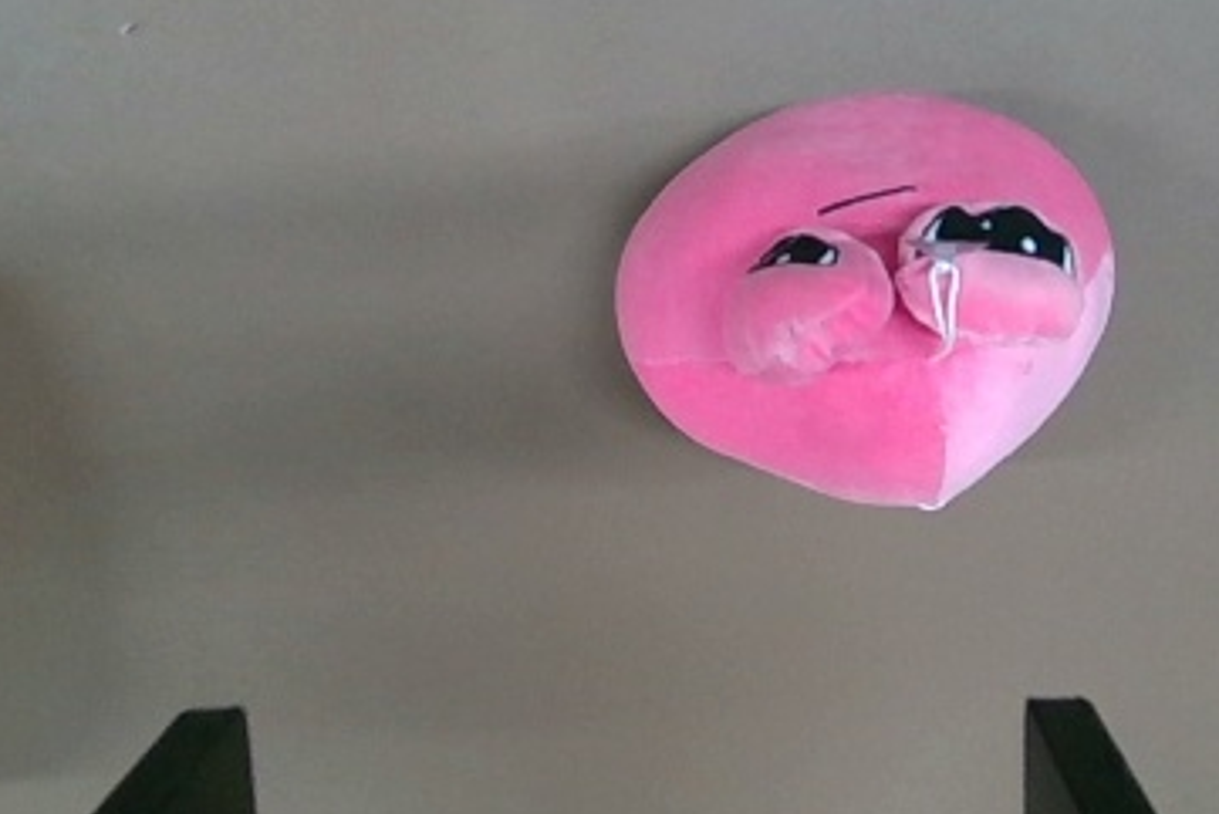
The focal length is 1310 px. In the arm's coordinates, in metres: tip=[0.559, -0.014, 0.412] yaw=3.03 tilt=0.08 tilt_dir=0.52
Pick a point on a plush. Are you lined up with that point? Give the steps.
Plush: at (866, 292)
Where the gripper would land: (732, 316)
Error right in the image ≈ 0.039 m
Error up in the image ≈ 0.010 m
Image right, in the arm's axes = (cos(yaw), sin(yaw)) = (cos(3.03), sin(3.03)) = (-0.994, 0.111)
Image up, in the arm's axes = (-sin(yaw), cos(yaw)) = (-0.111, -0.994)
Move = error right × image right + error up × image up = 0.039 × (-0.994, 0.111) + 0.010 × (-0.111, -0.994) = (-0.040, -0.006) m
Goal = tip + move = (0.559, -0.014) + (-0.040, -0.006) = (0.519, -0.020) m
Distance to move = √((-0.040)² + (-0.006)²) = 0.040 m
Lined up (within 0.02 m)? 0.040 ≥ 0.02, so no
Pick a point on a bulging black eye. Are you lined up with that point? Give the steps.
Bulging black eye: at (798, 255)
Where the gripper would land: (732, 316)
Error right in the image ≈ 0.019 m
Error up in the image ≈ 0.018 m
Image right, in the arm's axes = (cos(yaw), sin(yaw)) = (cos(3.03), sin(3.03)) = (-0.994, 0.111)
Image up, in the arm's axes = (-sin(yaw), cos(yaw)) = (-0.111, -0.994)
Move = error right × image right + error up × image up = 0.019 × (-0.994, 0.111) + 0.018 × (-0.111, -0.994) = (-0.021, -0.016) m
Goal = tip + move = (0.559, -0.014) + (-0.021, -0.016) = (0.538, -0.030) m
Distance to move = √((-0.021)² + (-0.016)²) = 0.026 m
Lined up (within 0.02 m)? 0.026 ≥ 0.02, so no
